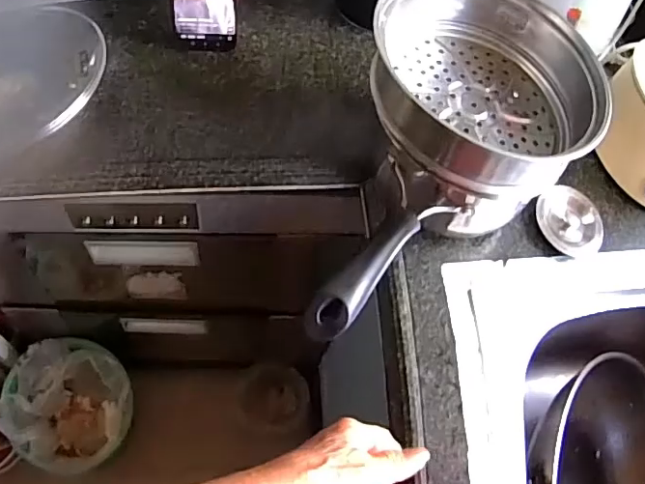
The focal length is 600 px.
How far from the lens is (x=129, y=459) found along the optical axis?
4.299ft

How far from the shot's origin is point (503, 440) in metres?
0.510

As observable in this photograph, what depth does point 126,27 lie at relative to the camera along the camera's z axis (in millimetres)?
677

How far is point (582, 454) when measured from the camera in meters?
0.677

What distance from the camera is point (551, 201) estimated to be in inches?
23.91

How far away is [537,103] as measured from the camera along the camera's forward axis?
0.542 meters

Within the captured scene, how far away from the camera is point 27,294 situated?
37.91 inches

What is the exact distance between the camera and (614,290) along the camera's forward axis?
601 millimetres
